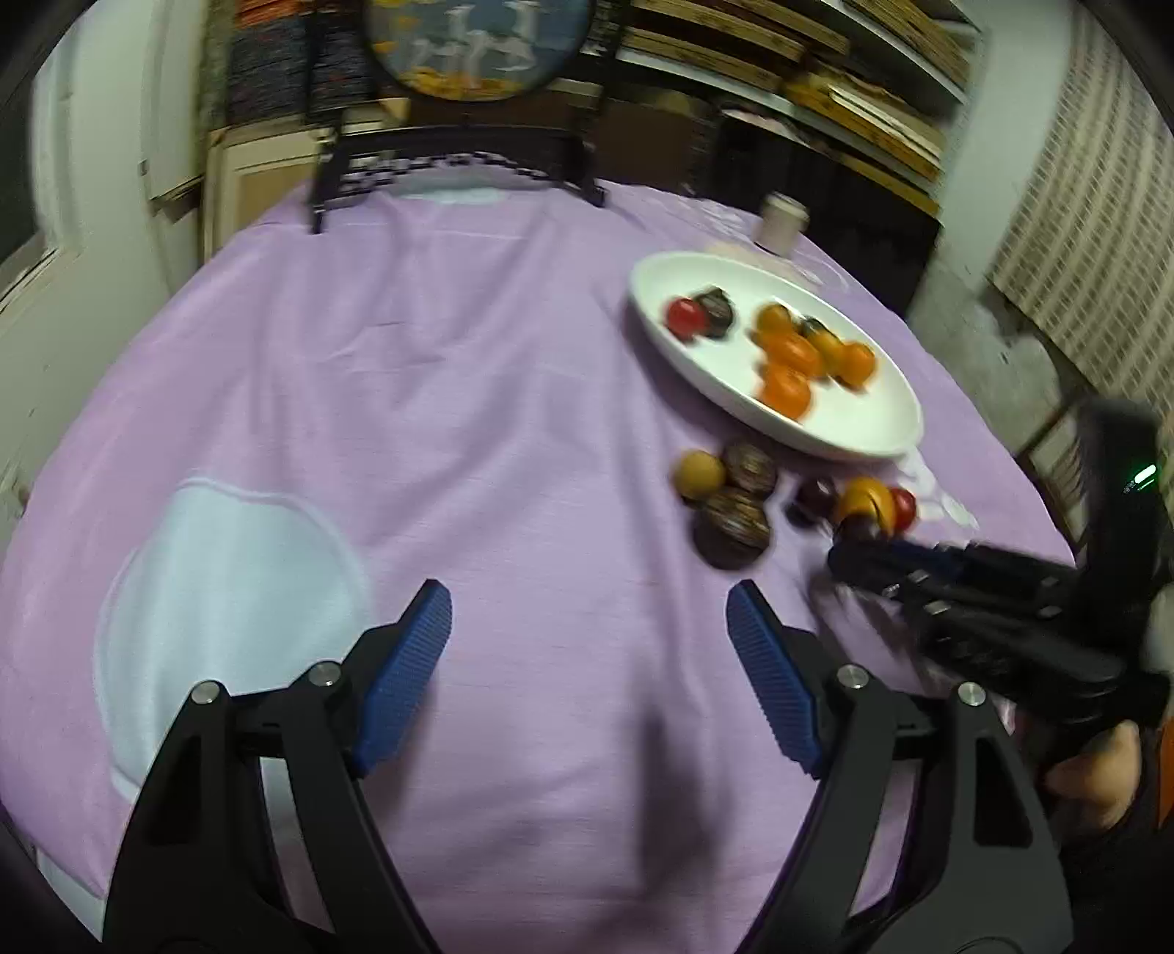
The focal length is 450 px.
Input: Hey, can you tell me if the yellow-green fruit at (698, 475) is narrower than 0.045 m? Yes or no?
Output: yes
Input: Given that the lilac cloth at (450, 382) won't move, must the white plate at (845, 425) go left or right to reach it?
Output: left
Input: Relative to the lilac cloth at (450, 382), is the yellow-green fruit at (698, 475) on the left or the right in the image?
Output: right
